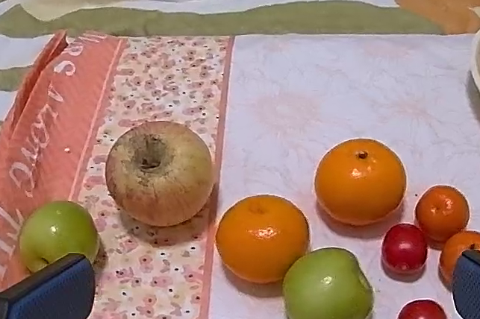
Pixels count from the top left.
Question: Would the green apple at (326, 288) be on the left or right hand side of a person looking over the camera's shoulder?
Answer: right

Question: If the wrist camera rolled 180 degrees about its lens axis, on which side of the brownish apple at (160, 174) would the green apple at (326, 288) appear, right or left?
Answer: left

